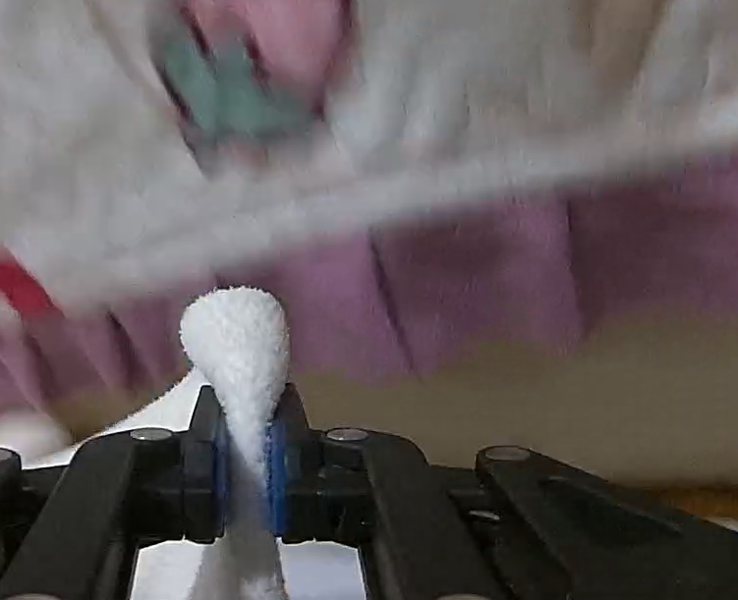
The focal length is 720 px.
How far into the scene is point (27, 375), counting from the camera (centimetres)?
about 34.1 centimetres
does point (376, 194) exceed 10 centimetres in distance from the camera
yes
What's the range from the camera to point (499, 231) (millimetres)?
about 212 millimetres
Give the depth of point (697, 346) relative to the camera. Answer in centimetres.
about 22.1 centimetres
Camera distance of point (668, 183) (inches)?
about 7.3 inches
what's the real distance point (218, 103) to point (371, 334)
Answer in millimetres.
about 90 millimetres
